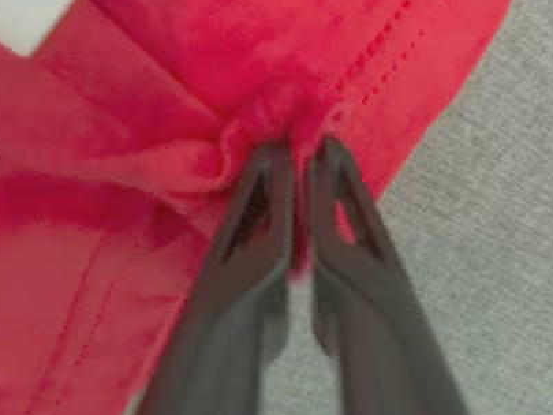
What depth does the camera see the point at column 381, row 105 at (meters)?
Looks like 0.109m.
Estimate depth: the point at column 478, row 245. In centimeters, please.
It's 15.2cm away.
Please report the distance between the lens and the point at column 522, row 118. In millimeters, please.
That's 139mm.
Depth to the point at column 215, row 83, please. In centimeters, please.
Its depth is about 10.3cm.
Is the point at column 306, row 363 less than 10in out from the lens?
yes
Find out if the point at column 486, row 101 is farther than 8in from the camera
no
